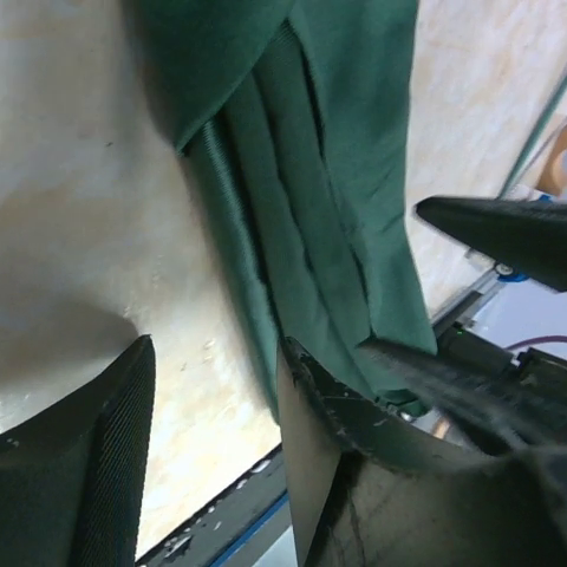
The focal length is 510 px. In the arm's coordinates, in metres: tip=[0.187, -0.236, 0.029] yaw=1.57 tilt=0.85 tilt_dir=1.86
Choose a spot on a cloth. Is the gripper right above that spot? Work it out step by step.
Cloth: pixel (282, 71)
Where the gripper would land: (172, 321)
Offset right in the image ≈ 0.032 m
Offset up in the image ≈ 0.071 m
Image right, in the arm's axes = (cos(yaw), sin(yaw)) = (cos(1.57), sin(1.57)) = (0.001, 1.000)
Image up, in the arm's axes = (-sin(yaw), cos(yaw)) = (-1.000, 0.001)
Move = offset right × image right + offset up × image up = 0.032 × (0.001, 1.000) + 0.071 × (-1.000, 0.001) = (-0.071, 0.032) m
New position = tip + move = (0.187, -0.236) + (-0.071, 0.032) = (0.116, -0.204) m
Distance to move = √((-0.071)² + 0.032²) = 0.078 m
Lined up (within 0.02 m)? 0.078 ≥ 0.02, so no
